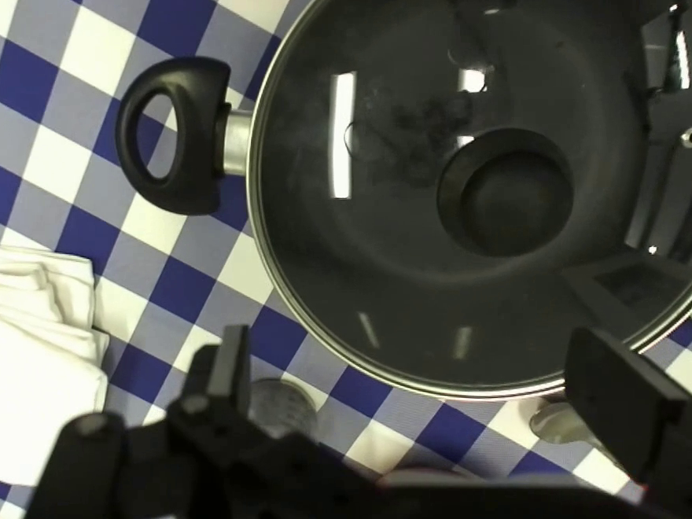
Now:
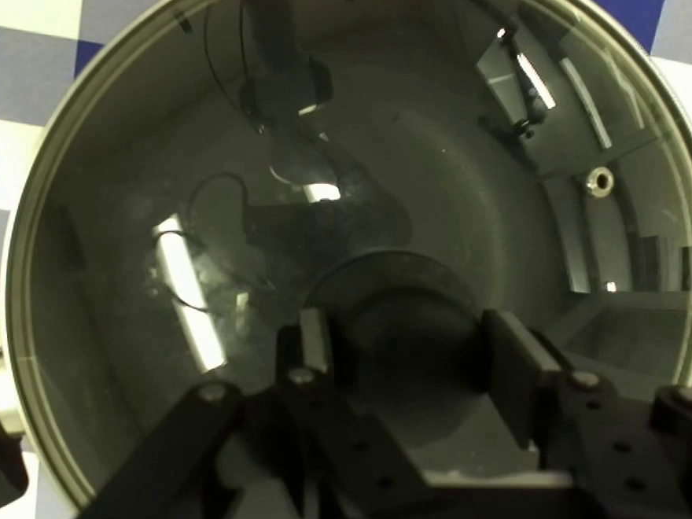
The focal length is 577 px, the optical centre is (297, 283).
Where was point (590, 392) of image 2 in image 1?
on the gripper
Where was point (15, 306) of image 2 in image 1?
[269, 83]
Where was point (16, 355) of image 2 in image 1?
[258, 116]
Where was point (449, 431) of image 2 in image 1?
[525, 253]
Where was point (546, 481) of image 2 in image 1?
on the gripper
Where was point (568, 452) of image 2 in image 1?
on the gripper
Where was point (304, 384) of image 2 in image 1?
on the gripper
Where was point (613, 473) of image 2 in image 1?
on the gripper
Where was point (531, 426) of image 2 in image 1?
on the gripper
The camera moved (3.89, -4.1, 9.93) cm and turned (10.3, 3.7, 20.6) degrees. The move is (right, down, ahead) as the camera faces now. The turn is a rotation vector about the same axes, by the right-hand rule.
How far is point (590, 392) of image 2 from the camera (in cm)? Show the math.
In image 1: it moves with the camera, so can't triangulate
Estimated depth ≈ 12.2 cm
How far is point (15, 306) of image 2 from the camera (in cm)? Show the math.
In image 1: (269, 83)
Lens distortion: small
Corrected for the turn = (269, 83) rotated by (-10.3, -3.7, -20.6) degrees = (186, 218)
Shift in x = 186 − 15 = 171 px
Pixels from centre = 186 − 297 = -111 px
Depth = (focal length × move right − pixels from centre × move ahead) / shift = (577 × 3.89 − (-111) × 9.93) / 171 = (2244.53 − (-1102.23)) / 171 = 3346.76 / 171 = 19.6 cm
